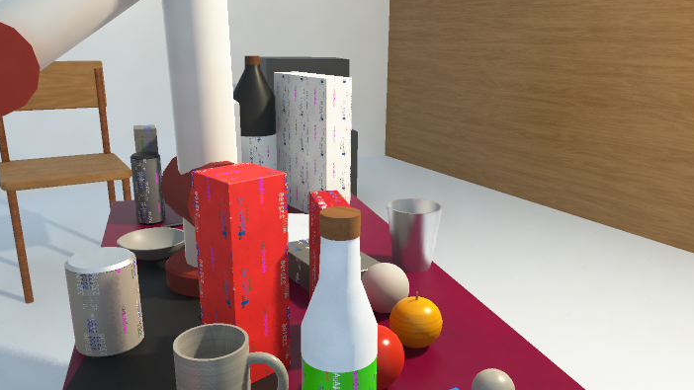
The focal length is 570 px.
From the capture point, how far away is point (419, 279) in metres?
0.87

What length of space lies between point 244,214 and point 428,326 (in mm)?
251

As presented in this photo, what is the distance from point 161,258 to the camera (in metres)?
0.93

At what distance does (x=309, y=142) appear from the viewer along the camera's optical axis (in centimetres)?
113.7

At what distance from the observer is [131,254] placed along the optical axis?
0.66m

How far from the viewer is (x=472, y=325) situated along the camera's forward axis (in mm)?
731

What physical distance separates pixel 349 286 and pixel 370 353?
5.6cm

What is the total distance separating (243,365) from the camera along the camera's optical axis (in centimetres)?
51.1

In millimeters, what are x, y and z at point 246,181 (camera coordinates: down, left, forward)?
(-13, 95, 547)

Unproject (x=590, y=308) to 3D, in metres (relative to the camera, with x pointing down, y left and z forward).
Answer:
(0.430, -0.922, 2.137)

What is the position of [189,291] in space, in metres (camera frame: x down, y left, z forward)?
(0.134, 0.219, 0.796)

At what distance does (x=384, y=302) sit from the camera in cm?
73.1

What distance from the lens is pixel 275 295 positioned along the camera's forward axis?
0.60m

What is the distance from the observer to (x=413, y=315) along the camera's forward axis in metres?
0.65

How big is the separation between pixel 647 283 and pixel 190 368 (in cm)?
234.0

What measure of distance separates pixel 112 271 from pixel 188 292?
0.599 feet

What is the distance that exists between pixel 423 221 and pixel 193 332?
425 mm
